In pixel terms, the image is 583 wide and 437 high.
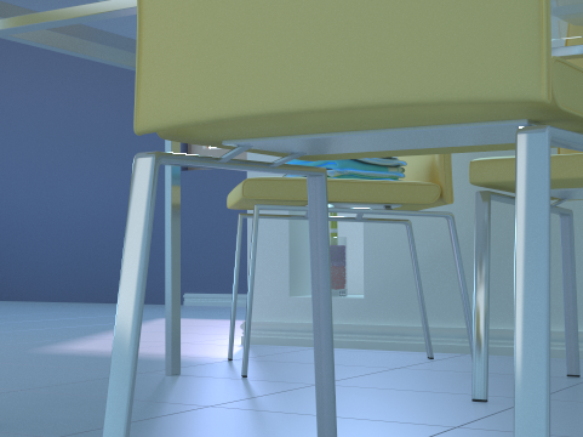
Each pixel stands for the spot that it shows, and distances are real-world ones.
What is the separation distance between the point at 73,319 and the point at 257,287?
148 cm

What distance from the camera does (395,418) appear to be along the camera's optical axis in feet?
4.97

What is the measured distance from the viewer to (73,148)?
6075 mm

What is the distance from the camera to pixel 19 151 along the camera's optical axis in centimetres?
627

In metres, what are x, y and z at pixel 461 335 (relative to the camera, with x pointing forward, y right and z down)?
(2.60, 0.40, 0.28)

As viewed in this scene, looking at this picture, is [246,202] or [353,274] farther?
[353,274]

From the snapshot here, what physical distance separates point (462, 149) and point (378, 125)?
288 mm

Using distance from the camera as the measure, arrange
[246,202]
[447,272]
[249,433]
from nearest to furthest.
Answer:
[249,433] → [246,202] → [447,272]

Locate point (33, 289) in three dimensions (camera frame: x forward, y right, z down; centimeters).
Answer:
(619, -151, 41)

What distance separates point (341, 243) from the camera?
9.22 feet

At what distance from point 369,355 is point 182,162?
1.65 m

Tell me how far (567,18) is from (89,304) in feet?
14.8

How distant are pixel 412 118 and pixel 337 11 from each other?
4.1 inches

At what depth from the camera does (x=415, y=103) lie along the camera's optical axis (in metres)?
0.81

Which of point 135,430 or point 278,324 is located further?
point 278,324

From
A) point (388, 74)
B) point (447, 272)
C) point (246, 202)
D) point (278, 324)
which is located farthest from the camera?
point (278, 324)

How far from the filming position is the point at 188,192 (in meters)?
5.68

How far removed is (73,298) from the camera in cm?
604

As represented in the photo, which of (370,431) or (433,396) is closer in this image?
(370,431)

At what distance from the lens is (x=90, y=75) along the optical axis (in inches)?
237

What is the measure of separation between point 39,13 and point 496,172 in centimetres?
73

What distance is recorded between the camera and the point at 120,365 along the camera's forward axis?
2.98 feet

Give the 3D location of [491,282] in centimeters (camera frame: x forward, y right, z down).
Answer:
(259, 47, 15)
